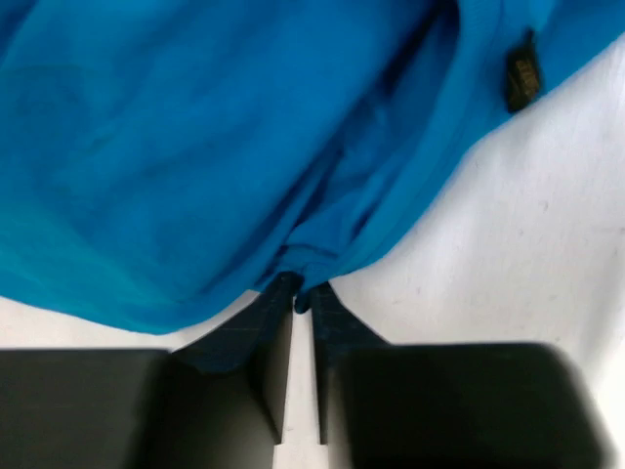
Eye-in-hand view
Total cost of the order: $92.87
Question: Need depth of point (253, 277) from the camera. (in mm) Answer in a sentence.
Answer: In camera coordinates, point (253, 277) has a depth of 153 mm.

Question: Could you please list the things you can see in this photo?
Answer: Fabric, a small dark tag, gripper fingers, a pale surface

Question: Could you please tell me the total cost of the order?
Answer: The total cost of the order is $92.87.

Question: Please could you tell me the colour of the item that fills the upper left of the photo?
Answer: Blue

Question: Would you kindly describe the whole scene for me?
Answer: A piece of blue fabric lies in folds on a whitish surface, with a small dark tag near its upper right edge. Two black gripper fingers reach in from the bottom and meet at the lower edge of the fabric, which looks gathered between their tips.

